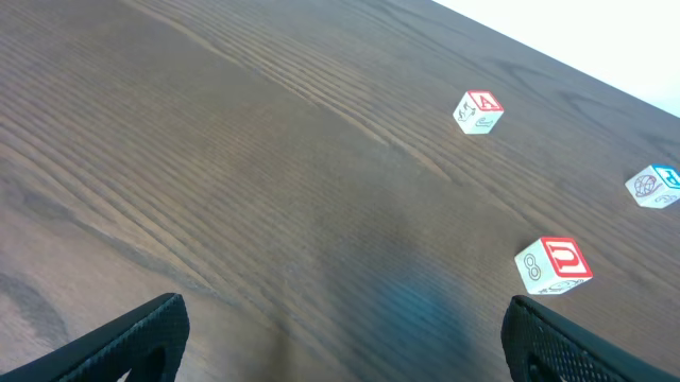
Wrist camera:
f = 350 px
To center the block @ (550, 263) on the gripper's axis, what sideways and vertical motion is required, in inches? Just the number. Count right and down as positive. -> [5.5, 2.9]
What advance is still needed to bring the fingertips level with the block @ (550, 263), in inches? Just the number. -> 4.5
